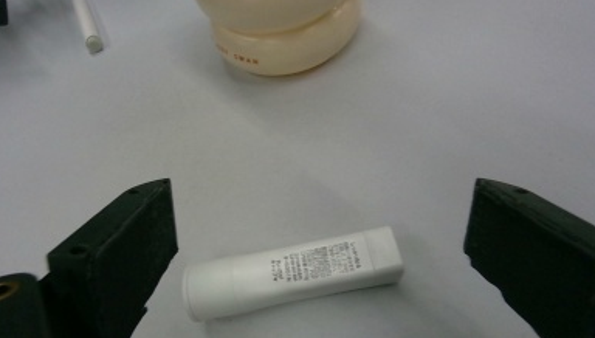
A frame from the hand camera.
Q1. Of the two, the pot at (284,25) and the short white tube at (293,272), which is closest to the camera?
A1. short white tube

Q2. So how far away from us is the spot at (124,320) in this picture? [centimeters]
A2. 6.8

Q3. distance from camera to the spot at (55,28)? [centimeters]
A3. 31.3

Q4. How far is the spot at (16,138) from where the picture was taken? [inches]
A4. 9.3

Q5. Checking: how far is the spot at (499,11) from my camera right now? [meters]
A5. 0.223

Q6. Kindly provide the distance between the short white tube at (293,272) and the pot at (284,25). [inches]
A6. 5.1

